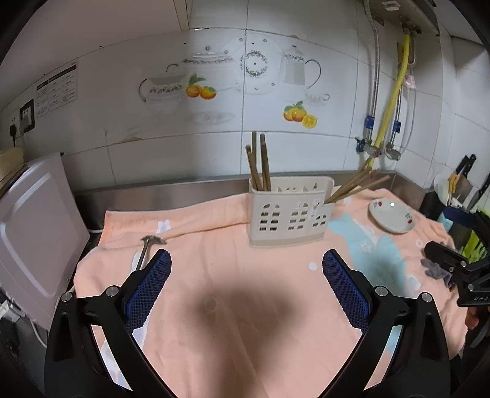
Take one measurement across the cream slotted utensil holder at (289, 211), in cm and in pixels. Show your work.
Physical size ≈ 15.3 cm
Edges: (290, 177), (291, 244)
Apparent size = √((291 - 290)² + (244 - 177)²) = 67 px
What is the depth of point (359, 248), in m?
0.407
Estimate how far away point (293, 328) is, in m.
0.245
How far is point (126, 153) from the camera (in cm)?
37.1
